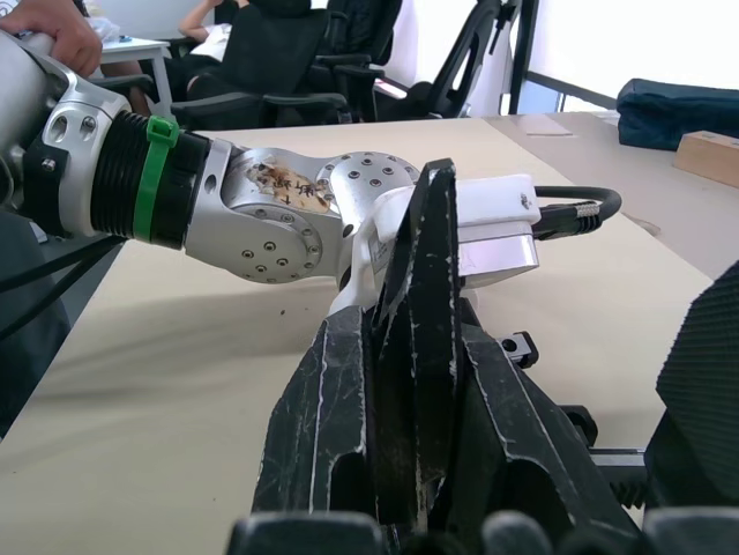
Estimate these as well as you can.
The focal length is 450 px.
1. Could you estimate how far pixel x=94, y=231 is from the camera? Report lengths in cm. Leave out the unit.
20.4
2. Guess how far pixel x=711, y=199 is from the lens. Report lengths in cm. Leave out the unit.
40.7
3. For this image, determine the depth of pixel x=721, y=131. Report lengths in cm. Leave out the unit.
49.9
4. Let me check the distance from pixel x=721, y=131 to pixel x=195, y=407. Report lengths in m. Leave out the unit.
0.593
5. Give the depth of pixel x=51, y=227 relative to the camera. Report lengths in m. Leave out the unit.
0.196
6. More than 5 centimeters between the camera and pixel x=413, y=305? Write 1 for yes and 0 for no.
1
